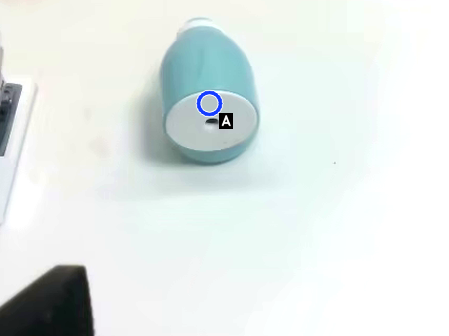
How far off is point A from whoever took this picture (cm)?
39.1 cm

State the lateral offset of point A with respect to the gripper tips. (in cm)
5.6 cm to the left

